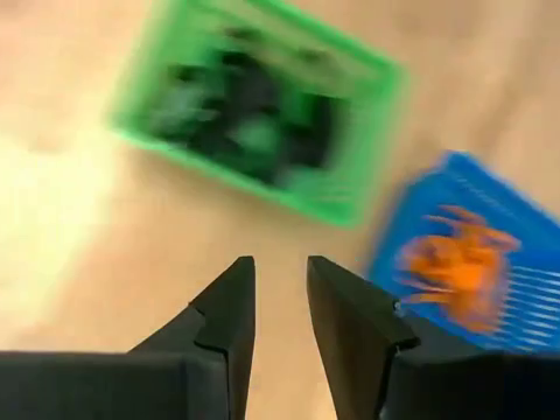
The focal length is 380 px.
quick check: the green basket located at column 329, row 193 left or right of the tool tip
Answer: right
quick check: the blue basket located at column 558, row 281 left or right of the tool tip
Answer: right
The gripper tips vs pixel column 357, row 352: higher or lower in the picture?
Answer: higher
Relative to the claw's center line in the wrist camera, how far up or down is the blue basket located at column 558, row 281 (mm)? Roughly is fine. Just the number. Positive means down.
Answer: 89
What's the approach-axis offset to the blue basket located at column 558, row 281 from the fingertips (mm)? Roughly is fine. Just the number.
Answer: 152
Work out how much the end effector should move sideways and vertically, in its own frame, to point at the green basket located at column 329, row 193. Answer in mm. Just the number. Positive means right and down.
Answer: 48, 22
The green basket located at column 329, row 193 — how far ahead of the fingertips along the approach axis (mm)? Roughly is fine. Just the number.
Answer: 159
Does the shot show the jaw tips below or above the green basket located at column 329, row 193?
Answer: below
